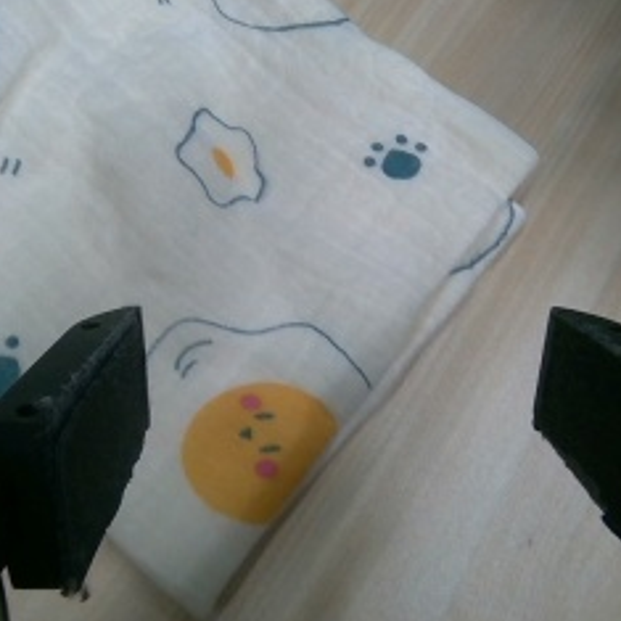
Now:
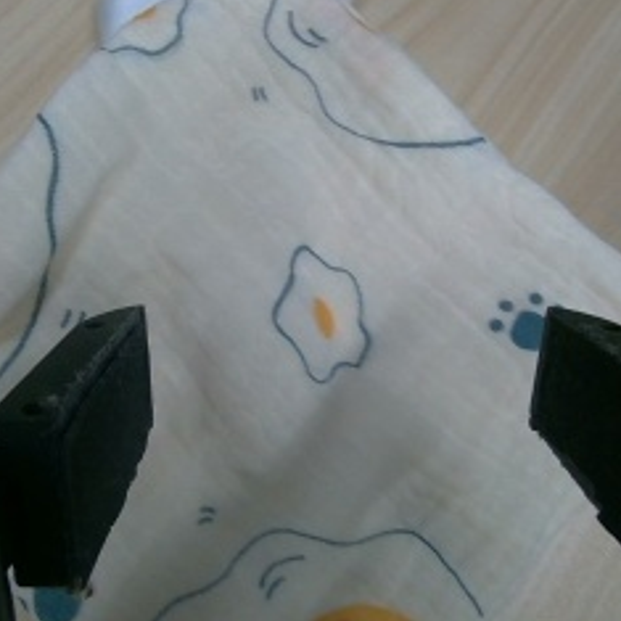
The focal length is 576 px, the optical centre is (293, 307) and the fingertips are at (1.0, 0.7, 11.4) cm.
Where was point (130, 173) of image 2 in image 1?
[55, 51]
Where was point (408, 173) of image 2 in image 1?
[288, 50]
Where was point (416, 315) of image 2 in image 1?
[302, 159]
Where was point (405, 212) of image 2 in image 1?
[288, 81]
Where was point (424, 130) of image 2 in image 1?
[299, 15]
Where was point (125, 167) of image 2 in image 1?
[50, 47]
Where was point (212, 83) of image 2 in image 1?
out of view
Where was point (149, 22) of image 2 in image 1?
out of view
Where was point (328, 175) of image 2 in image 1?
[225, 58]
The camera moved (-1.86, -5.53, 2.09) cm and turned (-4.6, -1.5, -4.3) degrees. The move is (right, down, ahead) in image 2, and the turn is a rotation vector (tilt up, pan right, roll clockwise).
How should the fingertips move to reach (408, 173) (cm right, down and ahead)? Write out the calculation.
Match in image 1: (288, 50)
Lens distortion: small
With the camera's turn undone = (288, 50) rotated by (4.6, 1.5, 4.3) degrees = (325, -7)
Disparity in y = -7 - 173 = -180 px
Pixels from centre = -7 - 307 = -314 px
Depth = (focal length × move down - pixels from centre × move ahead) / disparity = (576 × (-5.53) - (-314) × 2.09) / (-180) = (-3185.28 - (-656.26)) / (-180) = -2529.02 / (-180) = 14.1 cm
Right of the camera = (x - centre x) × depth / focal length = (408 - 293) × 14.1 / 576 = 2.8 cm
Down from the camera = (y - centre y) × depth / focal length = (173 - 307) × 14.1 / 576 = -3.3 cm
Offset = (right, down, depth) - fingertips = (2.8, -3.3, 14.1) - (1.0, 0.7, 11.4) = (1.8, -4.0, 2.7) cm
Between the fingers? no
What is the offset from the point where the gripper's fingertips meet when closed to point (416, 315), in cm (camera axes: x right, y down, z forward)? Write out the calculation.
Match in image 1: (302, 159)
Lens distortion: small
With the camera's turn undone = (302, 159) rotated by (4.6, 1.5, 4.3) degrees = (331, 110)
Disparity in y = 110 - 315 = -205 px
Pixels from centre = 110 - 307 = -197 px
Depth = (focal length × move down - pixels from centre × move ahead) / disparity = (576 × (-5.53) - (-197) × 2.09) / (-205) = (-3185.28 - (-411.73)) / (-205) = -2773.55 / (-205) = 13.5 cm
Right of the camera = (x - centre x) × depth / focal length = (416 - 293) × 13.5 / 576 = 2.9 cm
Down from the camera = (y - centre y) × depth / focal length = (315 - 307) × 13.5 / 576 = 0.2 cm
Offset = (right, down, depth) - fingertips = (2.9, 0.2, 13.5) - (1.0, 0.7, 11.4) = (1.9, -0.5, 2.1) cm
Between the fingers? no
